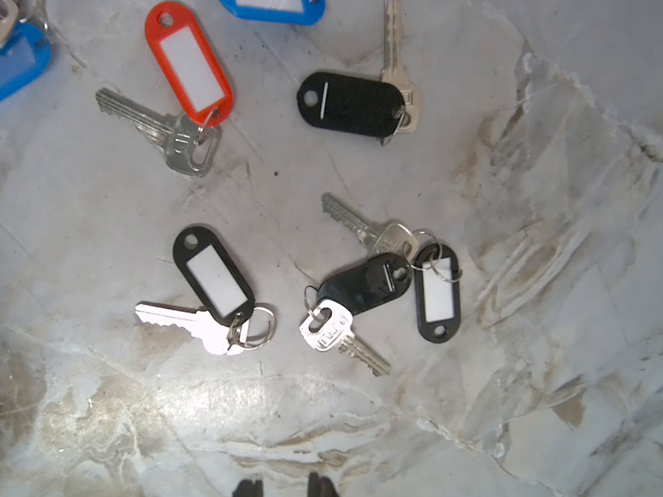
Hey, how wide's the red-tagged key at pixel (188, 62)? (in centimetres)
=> 2.2
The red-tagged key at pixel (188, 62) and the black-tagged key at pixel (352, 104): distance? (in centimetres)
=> 7.2
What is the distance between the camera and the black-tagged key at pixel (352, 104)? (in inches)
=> 6.6
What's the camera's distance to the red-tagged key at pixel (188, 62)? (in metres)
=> 0.158
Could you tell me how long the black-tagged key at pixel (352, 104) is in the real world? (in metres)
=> 0.048
